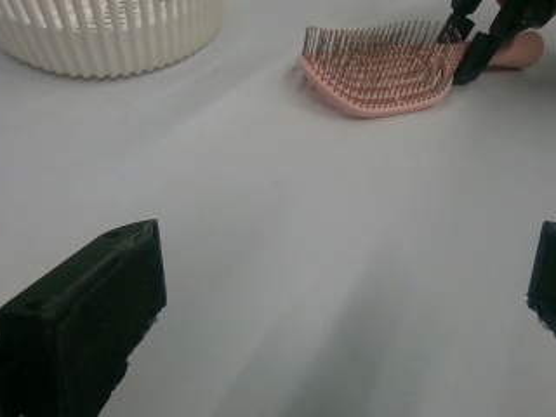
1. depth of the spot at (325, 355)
It's about 14.7 cm away.
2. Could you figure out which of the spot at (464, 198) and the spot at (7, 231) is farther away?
The spot at (464, 198) lies farther out.
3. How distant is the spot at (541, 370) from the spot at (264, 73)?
About 23.4 cm.
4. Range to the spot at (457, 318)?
Around 16.2 cm.
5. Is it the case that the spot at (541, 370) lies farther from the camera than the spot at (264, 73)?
No.
